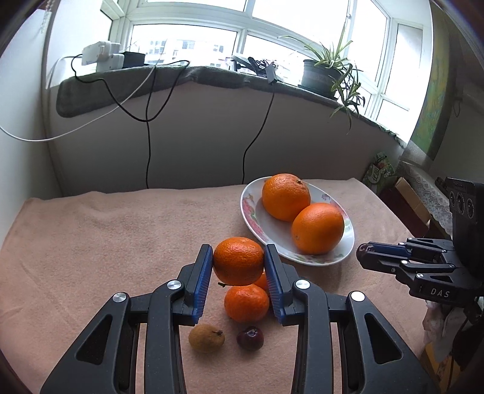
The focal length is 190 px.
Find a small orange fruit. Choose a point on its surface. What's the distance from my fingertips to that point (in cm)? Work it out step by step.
Where the fingertips would meet: at (238, 250), depth ≈ 13.1 cm
Small orange fruit: at (286, 195), depth ≈ 23.7 cm
Ahead = object depth - fingertip depth = 23.7 - 13.1 = 10.6 cm
Right of the fingertips ≈ 6.3 cm
Down from the fingertips ≈ -4.3 cm
Distance = √(ahead² + right² + down²) = √(10.6² + 6.3² + (-4.3)²) = 13.1 cm
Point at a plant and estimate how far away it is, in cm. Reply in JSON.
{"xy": [347, 85], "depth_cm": 35.4}
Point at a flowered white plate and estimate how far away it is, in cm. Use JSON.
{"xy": [268, 229], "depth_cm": 24.4}
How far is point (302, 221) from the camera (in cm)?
20.7
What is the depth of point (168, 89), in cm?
29.5
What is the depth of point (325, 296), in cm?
6.7
